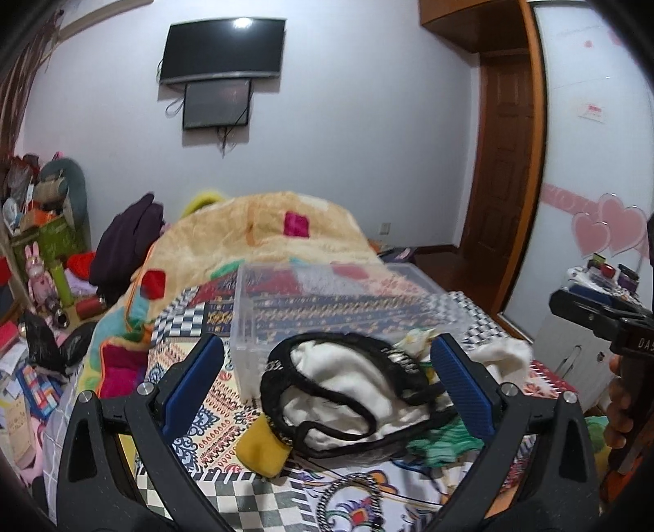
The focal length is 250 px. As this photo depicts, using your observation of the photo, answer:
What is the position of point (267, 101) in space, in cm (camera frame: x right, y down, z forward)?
(-36.4, -98.4, 125.8)

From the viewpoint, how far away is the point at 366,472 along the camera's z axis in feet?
0.499

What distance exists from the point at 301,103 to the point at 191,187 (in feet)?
2.800

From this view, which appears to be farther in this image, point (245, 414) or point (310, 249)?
point (310, 249)

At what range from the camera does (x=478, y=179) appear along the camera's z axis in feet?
6.189

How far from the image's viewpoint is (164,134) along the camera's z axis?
1.121 m

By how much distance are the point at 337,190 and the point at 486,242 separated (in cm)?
137.9

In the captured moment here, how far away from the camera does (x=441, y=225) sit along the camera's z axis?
7.052ft

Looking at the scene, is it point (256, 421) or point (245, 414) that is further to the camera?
point (245, 414)

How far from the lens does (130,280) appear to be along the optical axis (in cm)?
60.3

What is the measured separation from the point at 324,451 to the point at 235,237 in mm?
653

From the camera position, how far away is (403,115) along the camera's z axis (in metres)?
1.575

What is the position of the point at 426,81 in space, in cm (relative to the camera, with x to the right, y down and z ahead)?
(78.2, -145.0, 149.0)

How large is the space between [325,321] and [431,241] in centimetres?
210.1

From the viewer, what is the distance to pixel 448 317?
0.288 meters

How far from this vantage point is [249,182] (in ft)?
4.775

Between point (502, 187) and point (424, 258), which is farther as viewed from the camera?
point (424, 258)
